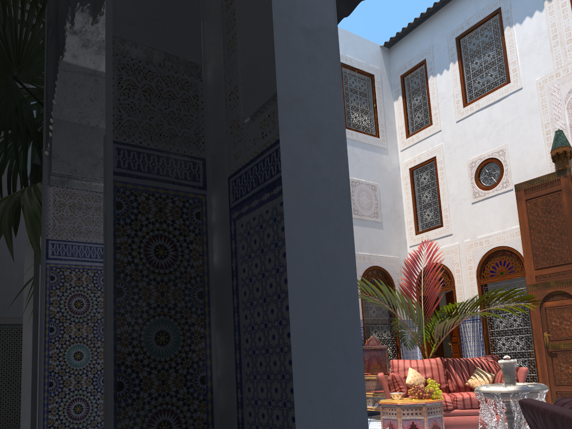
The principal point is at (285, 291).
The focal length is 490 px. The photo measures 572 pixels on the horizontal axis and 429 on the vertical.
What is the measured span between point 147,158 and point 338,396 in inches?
34.6

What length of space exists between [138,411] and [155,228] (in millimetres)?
475

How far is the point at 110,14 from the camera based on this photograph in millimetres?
1259

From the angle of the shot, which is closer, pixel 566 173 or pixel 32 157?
pixel 32 157

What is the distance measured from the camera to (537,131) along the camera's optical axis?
5.38 m

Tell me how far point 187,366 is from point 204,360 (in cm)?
5

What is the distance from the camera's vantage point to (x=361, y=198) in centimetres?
652

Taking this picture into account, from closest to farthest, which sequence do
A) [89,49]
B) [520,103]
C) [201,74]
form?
[201,74], [89,49], [520,103]

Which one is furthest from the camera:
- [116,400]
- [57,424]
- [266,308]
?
[57,424]

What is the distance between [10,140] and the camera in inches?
142

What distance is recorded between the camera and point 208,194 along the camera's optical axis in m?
1.41

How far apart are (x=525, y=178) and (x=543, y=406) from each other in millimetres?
4820

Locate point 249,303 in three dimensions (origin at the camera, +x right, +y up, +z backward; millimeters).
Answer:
(-88, -27, -1181)

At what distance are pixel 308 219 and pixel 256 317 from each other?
0.39 meters

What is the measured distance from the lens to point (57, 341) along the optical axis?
2123mm

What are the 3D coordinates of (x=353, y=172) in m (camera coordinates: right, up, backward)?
(0.91, 1.59, -6.52)

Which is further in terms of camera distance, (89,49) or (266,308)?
(89,49)

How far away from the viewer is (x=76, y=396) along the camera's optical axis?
213 cm

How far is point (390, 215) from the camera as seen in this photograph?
680cm

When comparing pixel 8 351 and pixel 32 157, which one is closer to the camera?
pixel 32 157

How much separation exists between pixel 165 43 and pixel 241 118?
0.39 m

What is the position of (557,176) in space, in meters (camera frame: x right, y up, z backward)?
(2.82, 1.20, -5.10)

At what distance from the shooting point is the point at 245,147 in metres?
1.23
